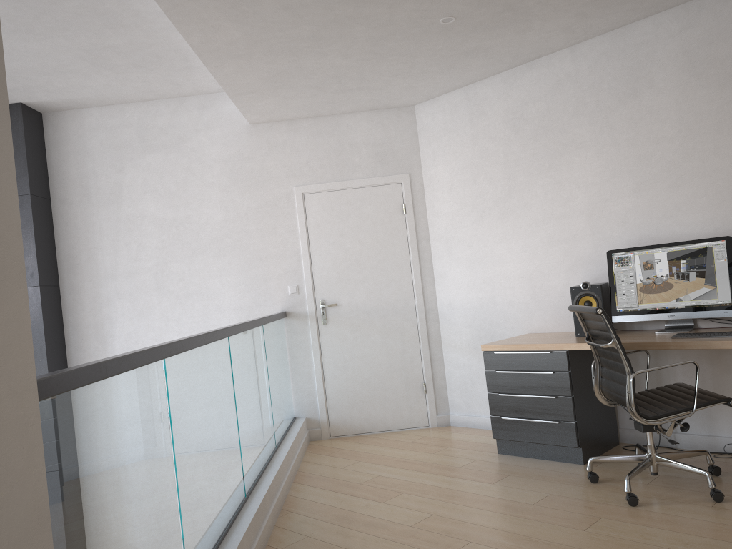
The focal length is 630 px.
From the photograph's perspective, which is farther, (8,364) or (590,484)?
(590,484)

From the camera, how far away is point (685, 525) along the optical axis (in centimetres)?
285

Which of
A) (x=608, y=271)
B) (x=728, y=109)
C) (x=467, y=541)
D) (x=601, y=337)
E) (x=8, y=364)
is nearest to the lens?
(x=8, y=364)

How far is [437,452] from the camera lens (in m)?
4.50

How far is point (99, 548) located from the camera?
5.40ft

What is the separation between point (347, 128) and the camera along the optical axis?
5346 mm

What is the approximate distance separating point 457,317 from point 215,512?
2.89 m

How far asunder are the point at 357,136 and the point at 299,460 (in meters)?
2.65

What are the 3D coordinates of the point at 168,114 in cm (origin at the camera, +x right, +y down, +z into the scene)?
(-167, -135, 537)

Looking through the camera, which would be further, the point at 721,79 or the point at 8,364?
the point at 721,79

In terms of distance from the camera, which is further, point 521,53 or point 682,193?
point 521,53

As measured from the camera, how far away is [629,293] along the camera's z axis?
3967 millimetres

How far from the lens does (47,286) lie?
516 centimetres

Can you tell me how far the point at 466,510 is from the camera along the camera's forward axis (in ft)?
10.9

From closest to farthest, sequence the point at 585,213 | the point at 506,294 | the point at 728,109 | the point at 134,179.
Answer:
1. the point at 728,109
2. the point at 585,213
3. the point at 506,294
4. the point at 134,179

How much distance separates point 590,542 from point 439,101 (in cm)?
353

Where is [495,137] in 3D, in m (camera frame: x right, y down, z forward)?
(0.98, -1.03, 4.79)

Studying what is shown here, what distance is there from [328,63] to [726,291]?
2779 mm

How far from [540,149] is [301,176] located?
196cm

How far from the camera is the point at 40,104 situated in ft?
16.9

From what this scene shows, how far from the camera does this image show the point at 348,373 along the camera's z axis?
530cm

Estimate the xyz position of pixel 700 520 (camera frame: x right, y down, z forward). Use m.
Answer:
(1.52, 1.12, 2.88)

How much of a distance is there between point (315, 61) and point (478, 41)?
1.05 meters
